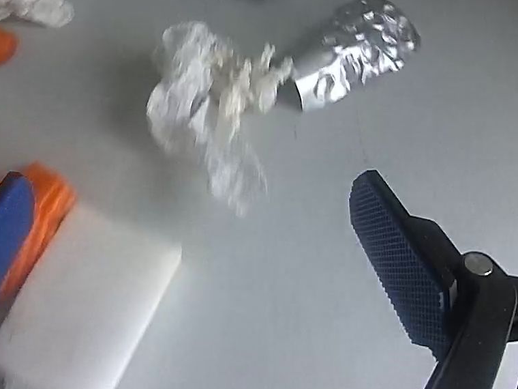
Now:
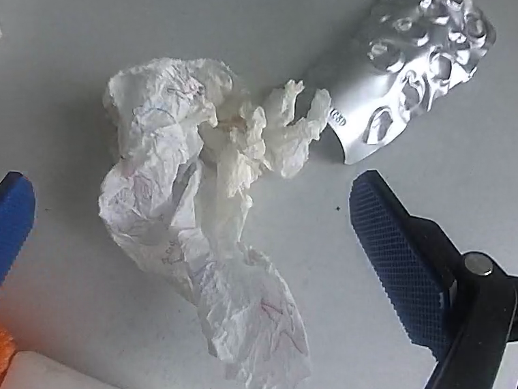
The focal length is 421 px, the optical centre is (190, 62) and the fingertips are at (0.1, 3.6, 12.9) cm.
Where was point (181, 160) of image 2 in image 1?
[199, 88]
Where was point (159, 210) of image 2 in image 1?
[182, 118]
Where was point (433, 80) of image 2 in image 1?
[366, 63]
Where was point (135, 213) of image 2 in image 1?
[167, 116]
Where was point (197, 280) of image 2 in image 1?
[203, 152]
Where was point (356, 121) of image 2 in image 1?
[309, 80]
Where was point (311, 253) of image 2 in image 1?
[276, 160]
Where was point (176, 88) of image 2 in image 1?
[201, 39]
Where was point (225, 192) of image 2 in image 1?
[224, 114]
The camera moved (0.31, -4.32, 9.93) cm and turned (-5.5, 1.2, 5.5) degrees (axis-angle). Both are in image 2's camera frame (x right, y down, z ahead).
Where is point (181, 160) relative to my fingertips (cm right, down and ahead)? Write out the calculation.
Same point in image 1: (199, 88)
Lens distortion: small
Without the rotation = (199, 88) rotated by (5.5, -1.2, -5.5) degrees = (191, 47)
Shift in y = 47 - 160 = -113 px
Pixels from centre = 47 - 62 = -15 px
Depth = (focal length * move down - pixels from centre * move ahead) / shift = (421 * (-4.32) - (-15) * 9.93) / (-113) = (-1818.72 - (-148.95)) / (-113) = -1669.77 / (-113) = 14.8 cm
Right of the camera = (x - centre x) * depth / focal length = (181 - 190) * 14.8 / 421 = -0.3 cm
Down from the camera = (y - centre y) * depth / focal length = (160 - 62) * 14.8 / 421 = 3.4 cm
From the fingertips = (right, down, depth) - fingertips = (-0.3, 3.4, 14.8) - (0.1, 3.6, 12.9) = (-0.4, -0.2, 1.9) cm
Would the fingertips close on that exact spot? no
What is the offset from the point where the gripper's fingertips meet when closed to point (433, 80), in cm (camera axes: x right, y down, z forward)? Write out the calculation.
Same point in image 1: (366, 63)
Lens distortion: too large to triangulate
Estimated depth ~ 16.1 cm
Right of the camera ~ 10.5 cm
Down from the camera ~ 0.8 cm
From the fingertips = (right, down, depth) - fingertips = (10.5, 0.8, 16.1) - (0.1, 3.6, 12.9) = (10.4, -2.8, 3.2) cm
Would the fingertips close on that exact spot? no
